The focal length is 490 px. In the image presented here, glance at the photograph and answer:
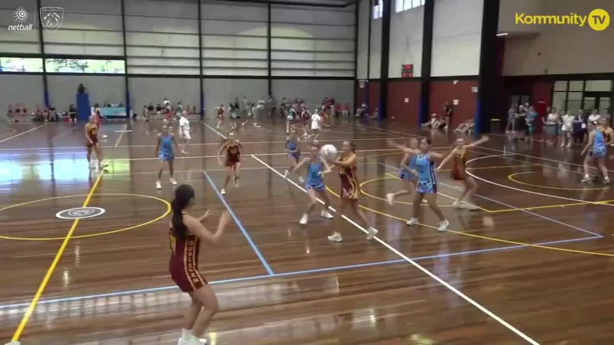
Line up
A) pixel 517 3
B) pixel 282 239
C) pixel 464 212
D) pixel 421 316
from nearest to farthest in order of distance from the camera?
pixel 421 316 → pixel 282 239 → pixel 464 212 → pixel 517 3

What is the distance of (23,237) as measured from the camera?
9.60 meters

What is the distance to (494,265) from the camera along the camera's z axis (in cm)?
829

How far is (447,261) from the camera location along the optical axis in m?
8.45

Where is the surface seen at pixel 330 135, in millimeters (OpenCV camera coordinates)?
(1387, -2143, 28594)

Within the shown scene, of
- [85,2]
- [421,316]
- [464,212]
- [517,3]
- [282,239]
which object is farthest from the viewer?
[85,2]

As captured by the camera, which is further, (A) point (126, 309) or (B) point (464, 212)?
(B) point (464, 212)

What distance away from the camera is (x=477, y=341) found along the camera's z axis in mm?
5785

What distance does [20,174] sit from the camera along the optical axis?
52.9ft

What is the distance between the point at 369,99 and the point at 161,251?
1512 inches

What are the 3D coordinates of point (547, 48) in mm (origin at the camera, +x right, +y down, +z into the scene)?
(15003, -7763, 30531)

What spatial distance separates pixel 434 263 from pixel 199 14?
128 ft

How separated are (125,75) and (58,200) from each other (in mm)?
31318

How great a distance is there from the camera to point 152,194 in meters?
13.4

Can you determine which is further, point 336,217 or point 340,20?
point 340,20

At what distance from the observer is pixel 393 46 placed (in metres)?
40.6

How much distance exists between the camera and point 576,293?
7.13m

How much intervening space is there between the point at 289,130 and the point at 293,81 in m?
16.4

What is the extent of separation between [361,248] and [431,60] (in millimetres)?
29594

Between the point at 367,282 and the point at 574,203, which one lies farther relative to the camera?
the point at 574,203

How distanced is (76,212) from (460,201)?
924 centimetres

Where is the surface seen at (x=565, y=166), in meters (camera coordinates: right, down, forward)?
(9.63, -0.24, 18.25)

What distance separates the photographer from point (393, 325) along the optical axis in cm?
620
